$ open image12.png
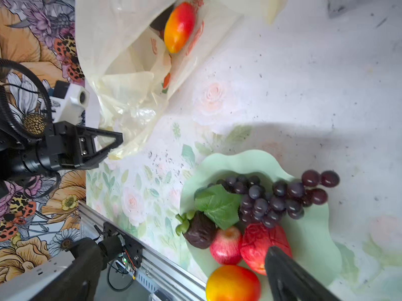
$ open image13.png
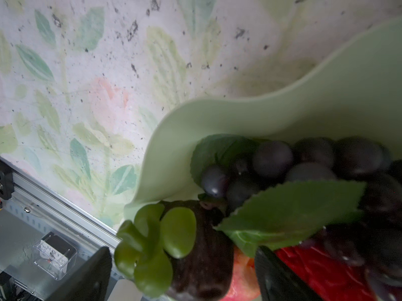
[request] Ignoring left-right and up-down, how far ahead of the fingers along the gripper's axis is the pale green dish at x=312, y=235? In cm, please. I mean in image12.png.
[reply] 8.4 cm
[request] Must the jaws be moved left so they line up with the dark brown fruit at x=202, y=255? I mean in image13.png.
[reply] no
